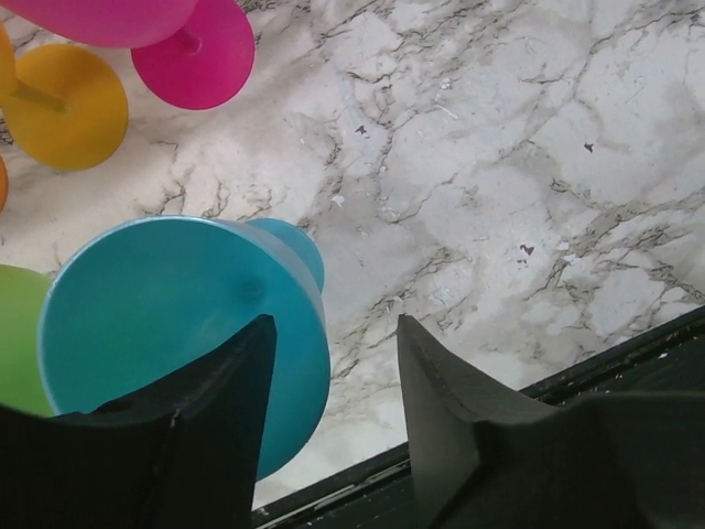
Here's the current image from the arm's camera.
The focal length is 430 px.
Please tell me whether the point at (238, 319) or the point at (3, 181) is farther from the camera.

the point at (3, 181)

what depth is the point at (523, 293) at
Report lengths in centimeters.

29.9 cm

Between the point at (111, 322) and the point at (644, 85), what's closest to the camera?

the point at (111, 322)

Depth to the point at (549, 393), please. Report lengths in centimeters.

30.9 cm

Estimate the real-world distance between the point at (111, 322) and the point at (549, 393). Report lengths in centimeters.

28.6 cm

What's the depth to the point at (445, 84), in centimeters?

27.7 cm

